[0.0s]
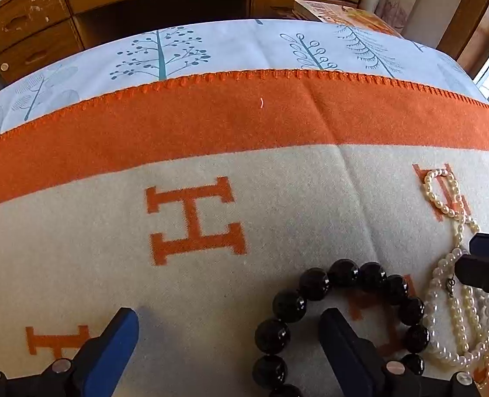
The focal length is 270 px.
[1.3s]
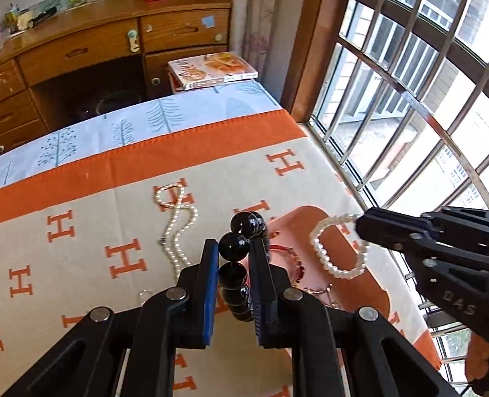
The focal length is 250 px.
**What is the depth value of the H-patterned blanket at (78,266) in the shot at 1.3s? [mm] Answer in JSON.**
{"estimate_mm": 250}

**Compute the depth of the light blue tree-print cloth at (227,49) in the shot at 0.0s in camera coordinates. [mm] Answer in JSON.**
{"estimate_mm": 206}

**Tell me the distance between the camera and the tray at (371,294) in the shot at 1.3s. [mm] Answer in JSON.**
{"estimate_mm": 251}

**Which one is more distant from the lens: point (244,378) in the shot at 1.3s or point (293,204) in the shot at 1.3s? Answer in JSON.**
{"estimate": "point (293,204) in the shot at 1.3s"}

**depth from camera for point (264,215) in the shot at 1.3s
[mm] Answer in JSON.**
{"estimate_mm": 323}

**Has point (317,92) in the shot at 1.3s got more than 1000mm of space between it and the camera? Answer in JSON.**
{"estimate": false}

